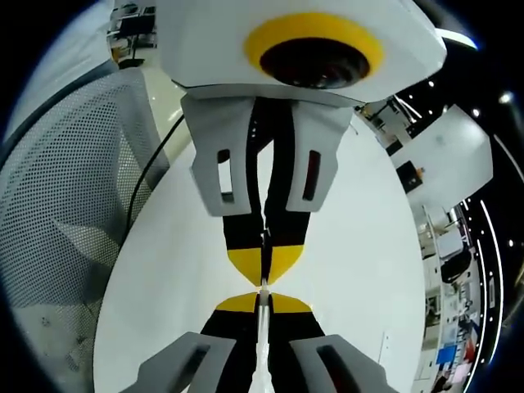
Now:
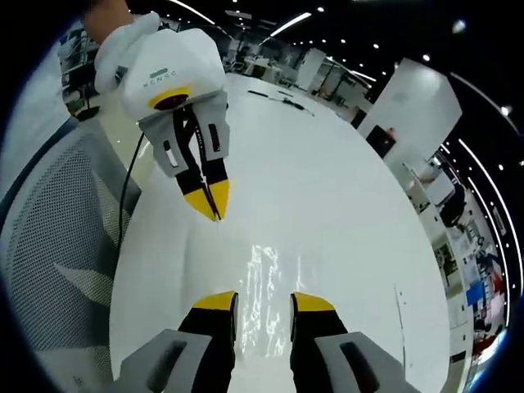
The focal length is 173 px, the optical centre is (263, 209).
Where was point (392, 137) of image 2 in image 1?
[420, 177]
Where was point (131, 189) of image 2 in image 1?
[159, 162]
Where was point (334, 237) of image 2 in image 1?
[349, 269]
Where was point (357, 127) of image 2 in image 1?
[391, 155]
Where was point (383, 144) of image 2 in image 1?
[410, 181]
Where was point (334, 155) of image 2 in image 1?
[367, 182]
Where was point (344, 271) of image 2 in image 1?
[348, 304]
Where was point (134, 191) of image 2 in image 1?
[162, 165]
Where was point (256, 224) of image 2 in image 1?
hidden
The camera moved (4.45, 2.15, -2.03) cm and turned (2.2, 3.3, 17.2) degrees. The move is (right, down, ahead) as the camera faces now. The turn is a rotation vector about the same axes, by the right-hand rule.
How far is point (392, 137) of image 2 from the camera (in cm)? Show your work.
In image 1: (420, 177)
Lens distortion: too large to triangulate
Depth by eye ≈ 170.1 cm
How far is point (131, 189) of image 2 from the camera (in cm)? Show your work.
In image 1: (159, 162)
Lens distortion: too large to triangulate
Depth by eye ≈ 23.5 cm
